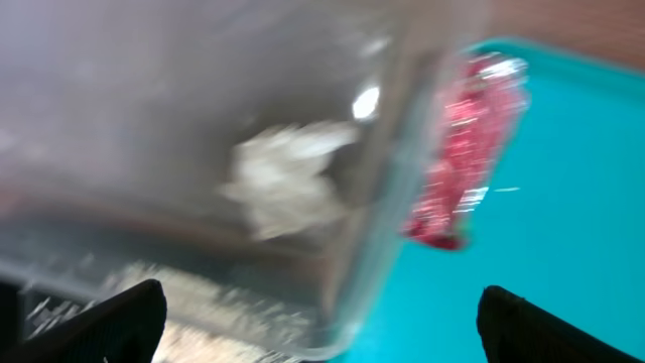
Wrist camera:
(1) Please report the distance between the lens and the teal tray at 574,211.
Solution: Approximately 24.3cm.
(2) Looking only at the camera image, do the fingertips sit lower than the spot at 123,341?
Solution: No.
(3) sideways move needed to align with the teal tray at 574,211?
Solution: 18.9cm to the right.
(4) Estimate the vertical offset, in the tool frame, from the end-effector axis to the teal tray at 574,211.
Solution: 5.4cm down.
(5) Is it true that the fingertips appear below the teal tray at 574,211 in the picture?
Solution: Yes.
